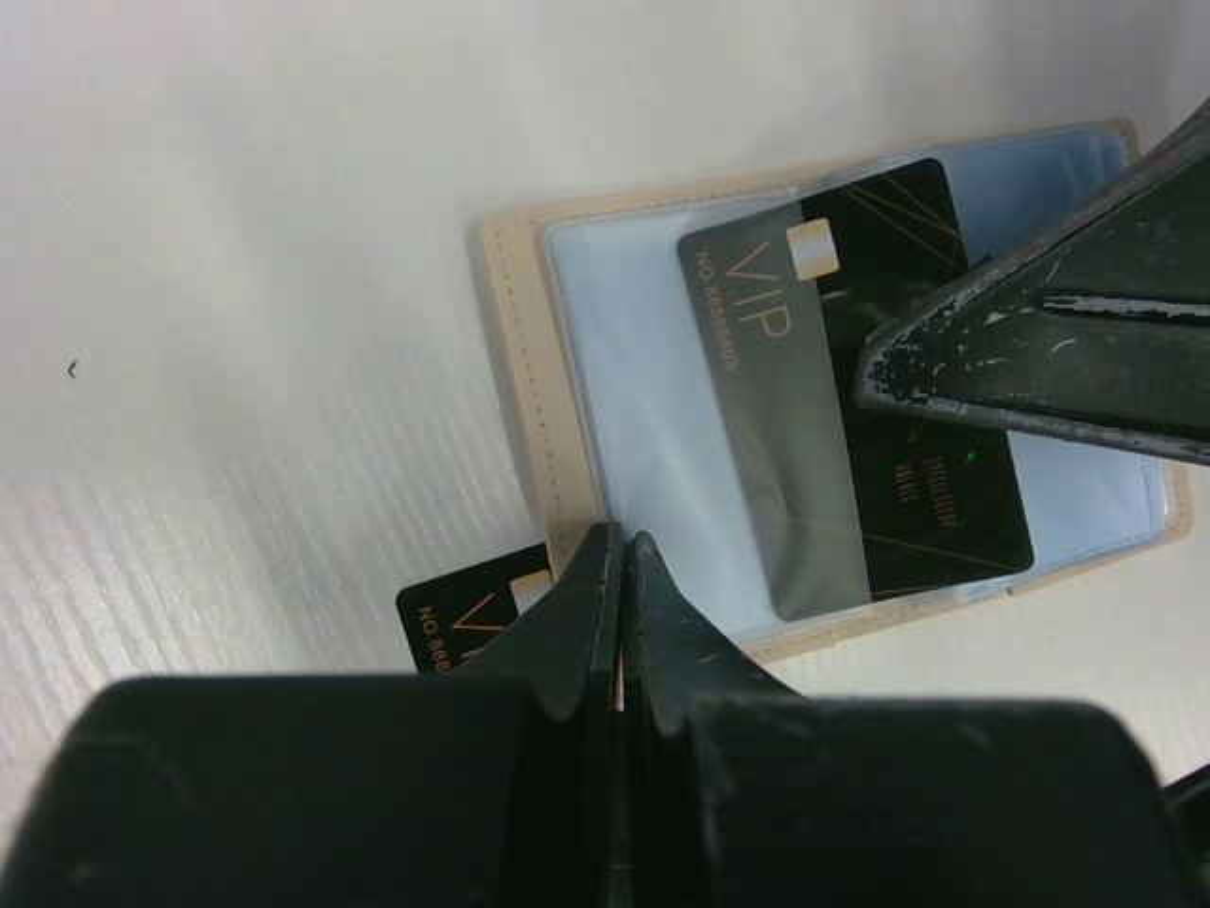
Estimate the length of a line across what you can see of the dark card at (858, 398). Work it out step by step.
Real size ~ 8.7 cm
Edges: (808, 199), (907, 593)
Apparent size = sqrt((907 - 808)**2 + (593 - 199)**2) = 406 px
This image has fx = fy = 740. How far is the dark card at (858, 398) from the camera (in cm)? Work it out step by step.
Depth = focal length * real size / apparent size = 740 * 8.7 / 406 = 15.9 cm
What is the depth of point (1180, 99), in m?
0.18
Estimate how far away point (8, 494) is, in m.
0.13
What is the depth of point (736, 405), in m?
0.15
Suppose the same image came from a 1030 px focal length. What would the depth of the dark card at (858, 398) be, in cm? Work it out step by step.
Depth = focal length * real size / apparent size = 1030 * 8.7 / 406 = 22.1 cm
